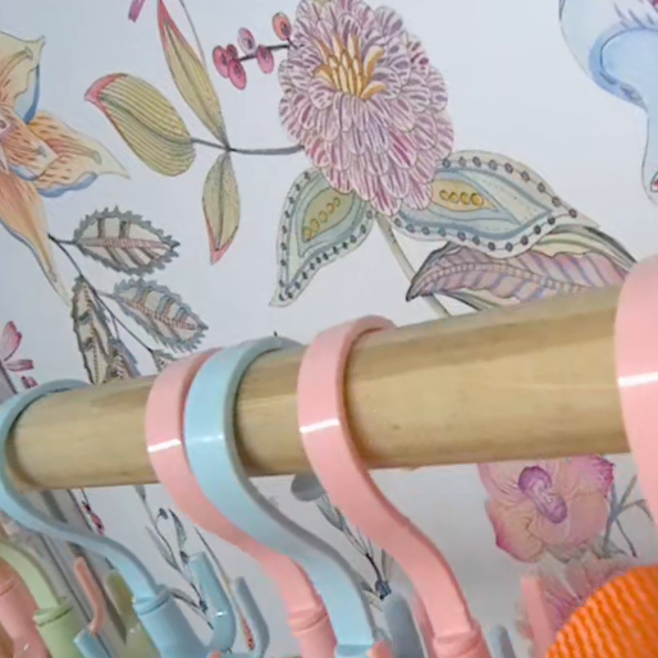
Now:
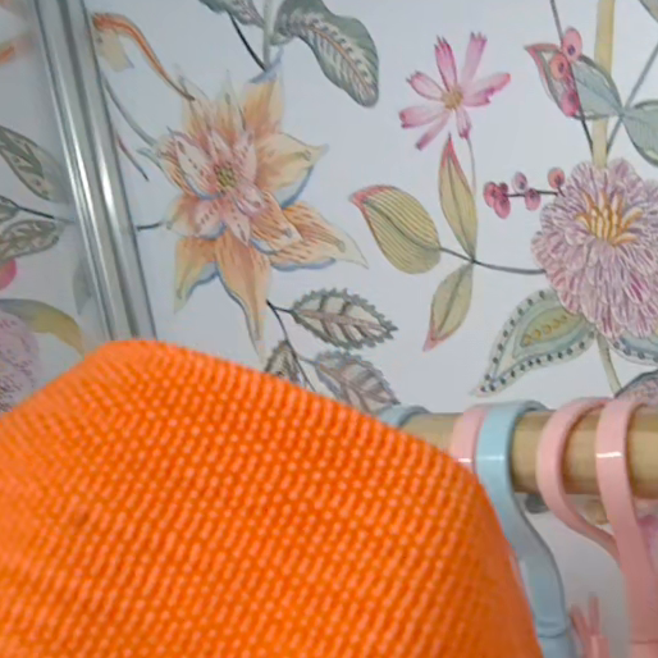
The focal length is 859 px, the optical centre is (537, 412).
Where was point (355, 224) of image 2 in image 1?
[101, 128]
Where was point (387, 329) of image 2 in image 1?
[170, 246]
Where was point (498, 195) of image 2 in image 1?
[229, 61]
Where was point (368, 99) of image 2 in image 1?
out of view
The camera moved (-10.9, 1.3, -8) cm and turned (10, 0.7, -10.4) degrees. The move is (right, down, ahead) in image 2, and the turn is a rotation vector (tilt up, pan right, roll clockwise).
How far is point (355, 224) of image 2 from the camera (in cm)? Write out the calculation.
Match in image 1: (101, 128)
Lens distortion: small, but non-square pixels can throw off triangulation
Depth by eye ≈ 59.3 cm
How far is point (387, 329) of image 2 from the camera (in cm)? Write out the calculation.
Match in image 1: (170, 246)
Lens distortion: small, but non-square pixels can throw off triangulation
Depth by eye ≈ 59.6 cm
